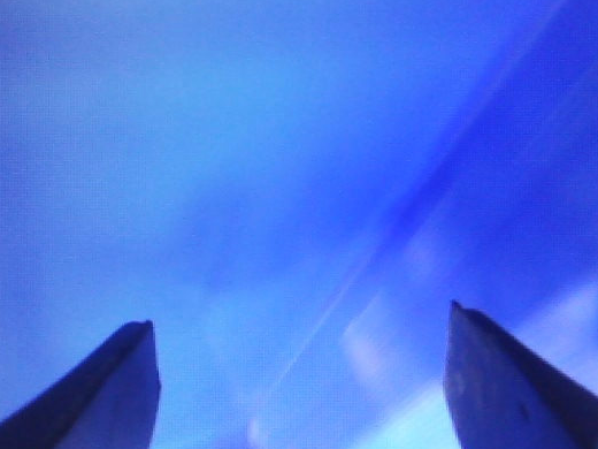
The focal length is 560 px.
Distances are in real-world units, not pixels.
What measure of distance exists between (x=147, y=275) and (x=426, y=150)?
73mm

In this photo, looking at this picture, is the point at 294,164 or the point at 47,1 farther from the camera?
the point at 294,164

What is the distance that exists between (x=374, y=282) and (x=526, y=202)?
0.222ft

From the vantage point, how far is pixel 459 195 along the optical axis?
0.14 meters

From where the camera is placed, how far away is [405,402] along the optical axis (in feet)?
0.62

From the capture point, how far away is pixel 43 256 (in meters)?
0.11

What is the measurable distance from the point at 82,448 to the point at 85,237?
4.3 centimetres

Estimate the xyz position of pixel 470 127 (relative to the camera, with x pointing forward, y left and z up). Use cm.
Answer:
(13.4, -4.1, 2.3)

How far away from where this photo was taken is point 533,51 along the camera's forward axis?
0.382 ft

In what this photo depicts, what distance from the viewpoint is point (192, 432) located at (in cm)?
27.9

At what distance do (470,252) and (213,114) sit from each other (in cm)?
8.2

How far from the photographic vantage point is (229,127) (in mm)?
101

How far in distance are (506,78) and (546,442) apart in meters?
0.08

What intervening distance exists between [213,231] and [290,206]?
19mm

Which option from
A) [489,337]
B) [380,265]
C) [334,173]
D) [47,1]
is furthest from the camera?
[380,265]

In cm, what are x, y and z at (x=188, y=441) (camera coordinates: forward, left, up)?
(28.9, 5.6, -10.8)

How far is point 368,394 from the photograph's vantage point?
0.21 metres

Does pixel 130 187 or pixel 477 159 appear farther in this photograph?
pixel 477 159

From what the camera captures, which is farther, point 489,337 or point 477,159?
point 477,159

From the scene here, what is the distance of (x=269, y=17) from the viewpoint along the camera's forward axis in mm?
85

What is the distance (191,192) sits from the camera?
0.11 metres

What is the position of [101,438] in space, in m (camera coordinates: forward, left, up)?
(0.089, 0.030, -0.033)

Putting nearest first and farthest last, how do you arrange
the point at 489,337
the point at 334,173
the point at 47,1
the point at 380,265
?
the point at 47,1
the point at 489,337
the point at 334,173
the point at 380,265
